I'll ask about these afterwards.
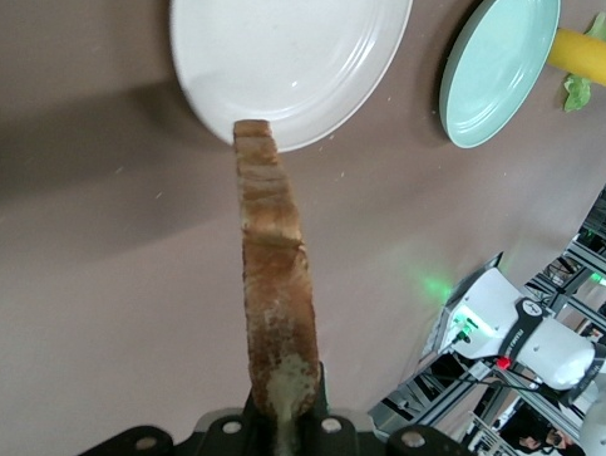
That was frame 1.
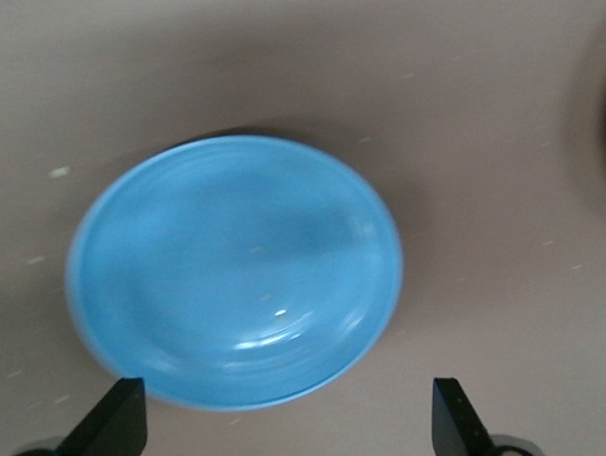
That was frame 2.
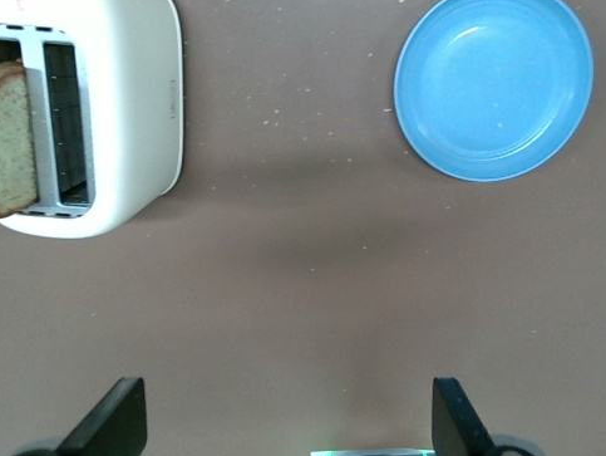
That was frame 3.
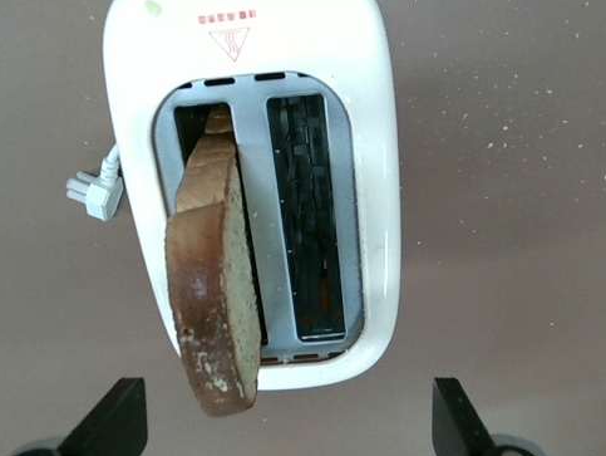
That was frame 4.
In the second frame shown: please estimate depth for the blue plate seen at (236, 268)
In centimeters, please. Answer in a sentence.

The distance from the camera to the blue plate seen at (236, 268) comes out to 32.3 centimeters.

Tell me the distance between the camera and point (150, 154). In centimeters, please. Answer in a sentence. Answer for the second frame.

The depth of point (150, 154) is 28.7 centimeters.

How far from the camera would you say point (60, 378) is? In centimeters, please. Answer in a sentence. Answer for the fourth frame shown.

Point (60, 378) lies at roughly 48.2 centimeters from the camera.

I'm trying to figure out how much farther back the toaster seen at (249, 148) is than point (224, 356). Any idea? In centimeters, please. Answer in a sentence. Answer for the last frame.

The toaster seen at (249, 148) sits deeper in the scene than point (224, 356), by 4.5 centimeters.

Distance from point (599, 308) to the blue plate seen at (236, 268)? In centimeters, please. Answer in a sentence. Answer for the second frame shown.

Between the blue plate seen at (236, 268) and point (599, 308), the distance is 30.2 centimeters.

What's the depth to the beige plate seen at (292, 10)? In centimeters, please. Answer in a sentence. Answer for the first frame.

Measured from the camera, the beige plate seen at (292, 10) is 32.5 centimeters away.

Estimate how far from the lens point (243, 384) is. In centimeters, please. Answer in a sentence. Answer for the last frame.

Point (243, 384) sits 19.0 centimeters from the camera.

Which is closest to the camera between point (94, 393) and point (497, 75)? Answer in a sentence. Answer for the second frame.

Weighing point (94, 393) against point (497, 75) for camera distance, the nearer is point (497, 75).

